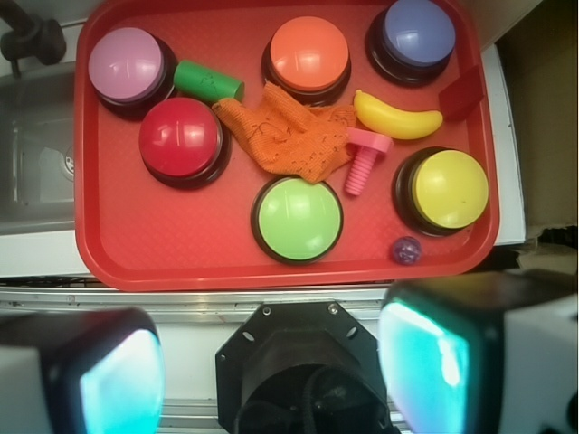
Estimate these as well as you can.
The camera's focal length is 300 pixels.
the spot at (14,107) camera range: 28 cm
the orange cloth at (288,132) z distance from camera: 27 cm
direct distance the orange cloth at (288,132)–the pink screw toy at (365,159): 7 cm
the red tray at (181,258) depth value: 28 cm
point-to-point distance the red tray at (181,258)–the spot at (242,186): 9 cm
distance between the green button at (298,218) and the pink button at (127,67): 20 cm
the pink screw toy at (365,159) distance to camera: 26 cm
